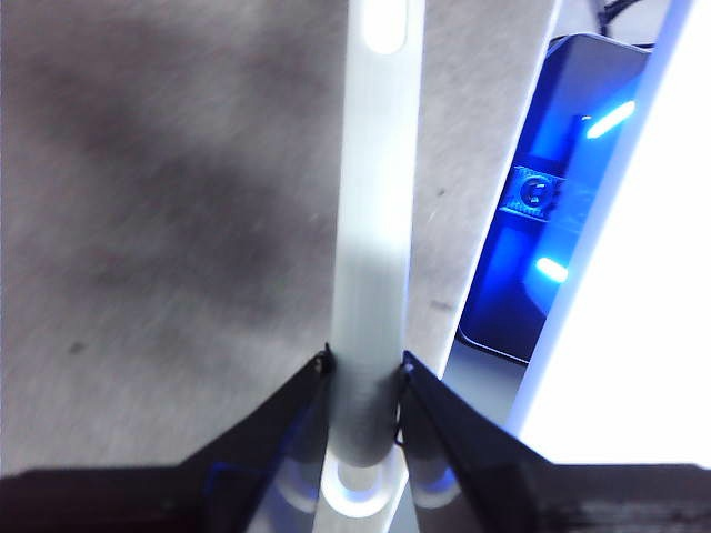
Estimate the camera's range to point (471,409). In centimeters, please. 9.8 centimeters
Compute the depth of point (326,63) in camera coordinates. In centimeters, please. 19.8 centimeters
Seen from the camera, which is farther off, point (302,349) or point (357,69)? point (302,349)
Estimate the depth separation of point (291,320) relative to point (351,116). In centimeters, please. 9.8 centimeters
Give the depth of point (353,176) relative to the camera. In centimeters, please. 11.5 centimeters
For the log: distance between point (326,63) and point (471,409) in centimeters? 15.1 centimeters
